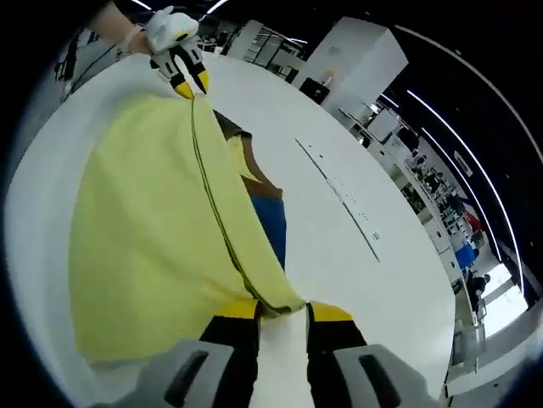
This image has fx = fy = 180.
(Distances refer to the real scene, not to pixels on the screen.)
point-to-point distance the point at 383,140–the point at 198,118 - 2243 mm.
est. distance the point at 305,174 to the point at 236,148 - 117 mm.
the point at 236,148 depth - 219 mm.
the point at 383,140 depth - 1799 mm.
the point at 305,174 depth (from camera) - 280 mm.
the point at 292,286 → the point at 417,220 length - 740 mm.
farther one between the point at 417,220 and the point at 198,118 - The point at 417,220.
